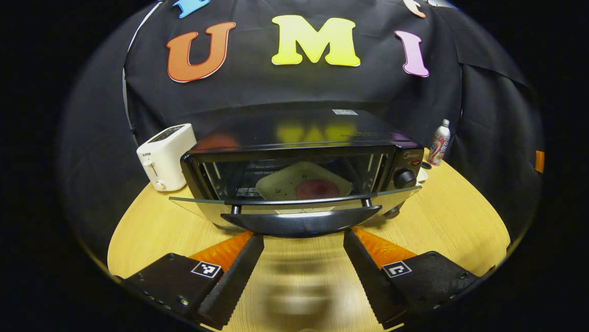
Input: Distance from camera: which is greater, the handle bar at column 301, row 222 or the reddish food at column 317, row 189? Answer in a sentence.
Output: That's the reddish food.
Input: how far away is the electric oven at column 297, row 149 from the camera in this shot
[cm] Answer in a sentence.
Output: It's about 16.3 centimeters away.
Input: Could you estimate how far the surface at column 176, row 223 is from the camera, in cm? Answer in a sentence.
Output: I'd say 26.9 centimeters.
